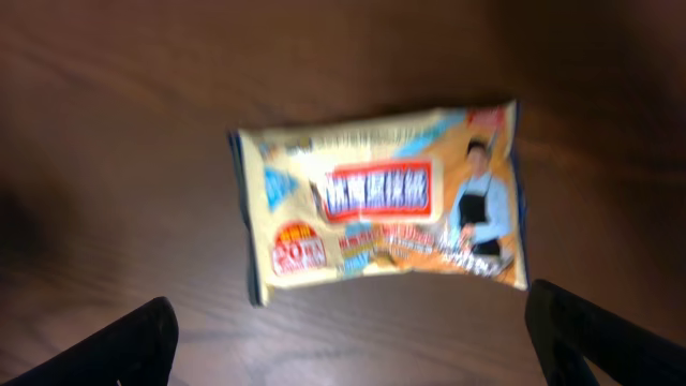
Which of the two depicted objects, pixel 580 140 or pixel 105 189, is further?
pixel 105 189

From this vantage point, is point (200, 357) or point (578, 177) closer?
point (578, 177)

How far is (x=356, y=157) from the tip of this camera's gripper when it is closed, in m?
0.167

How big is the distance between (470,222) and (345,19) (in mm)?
188

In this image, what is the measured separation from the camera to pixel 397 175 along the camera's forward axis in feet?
0.815

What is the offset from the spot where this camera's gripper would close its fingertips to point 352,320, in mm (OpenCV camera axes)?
(10, 73, 197)

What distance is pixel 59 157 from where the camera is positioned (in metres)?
0.301

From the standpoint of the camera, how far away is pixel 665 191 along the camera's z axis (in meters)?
0.272

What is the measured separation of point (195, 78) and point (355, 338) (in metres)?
0.256

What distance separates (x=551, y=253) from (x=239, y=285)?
0.259m

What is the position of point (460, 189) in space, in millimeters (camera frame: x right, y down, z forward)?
(86, -2, 249)

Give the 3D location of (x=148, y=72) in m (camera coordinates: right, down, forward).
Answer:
(-0.163, -0.101, 0.294)

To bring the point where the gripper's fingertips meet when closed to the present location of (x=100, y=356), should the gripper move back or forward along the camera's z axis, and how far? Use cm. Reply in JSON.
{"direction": "back", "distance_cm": 2.7}

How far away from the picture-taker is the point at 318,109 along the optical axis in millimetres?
287

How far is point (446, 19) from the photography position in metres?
0.278

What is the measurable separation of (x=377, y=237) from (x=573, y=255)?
0.537 ft

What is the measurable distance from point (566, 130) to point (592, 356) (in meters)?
0.255

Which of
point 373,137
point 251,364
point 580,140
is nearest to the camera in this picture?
point 373,137

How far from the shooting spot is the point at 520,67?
0.906ft

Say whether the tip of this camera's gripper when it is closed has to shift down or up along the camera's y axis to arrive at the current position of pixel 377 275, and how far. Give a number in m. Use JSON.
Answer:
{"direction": "down", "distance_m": 0.034}

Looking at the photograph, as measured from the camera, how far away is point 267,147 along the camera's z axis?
0.260 metres

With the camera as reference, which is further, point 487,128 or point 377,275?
point 377,275

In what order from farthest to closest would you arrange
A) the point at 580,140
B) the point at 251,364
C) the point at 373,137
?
the point at 251,364
the point at 580,140
the point at 373,137

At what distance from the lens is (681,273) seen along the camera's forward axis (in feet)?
0.898

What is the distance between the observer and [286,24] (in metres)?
0.286

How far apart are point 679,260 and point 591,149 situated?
0.111 meters

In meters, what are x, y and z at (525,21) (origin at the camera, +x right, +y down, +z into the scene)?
(0.148, -0.135, 0.275)
